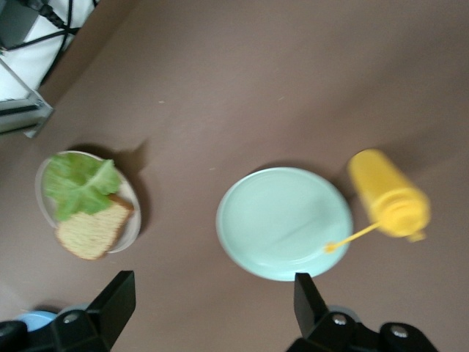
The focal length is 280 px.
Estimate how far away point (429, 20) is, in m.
0.318
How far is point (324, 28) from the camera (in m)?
0.341
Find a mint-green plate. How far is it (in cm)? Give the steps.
Pixel: (279, 215)
Edges: (216, 224), (352, 224)
Apparent span = 352 − 216 = 136 px
Actual span ≈ 20.2 cm
Depth = focal length × actual span ÷ apparent span = 280 × 20.2 ÷ 136 = 41.6 cm
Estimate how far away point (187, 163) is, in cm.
44.7
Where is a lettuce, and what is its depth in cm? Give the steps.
Pixel: (78, 181)
Edges: (75, 153), (89, 214)
Apparent span = √((89 − 75)² + (214 − 153)²) = 63 px
Actual span ≈ 10.6 cm
Depth = focal length × actual span ÷ apparent span = 280 × 10.6 ÷ 63 = 47.1 cm
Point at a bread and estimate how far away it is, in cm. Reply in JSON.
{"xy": [86, 235], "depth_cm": 49.9}
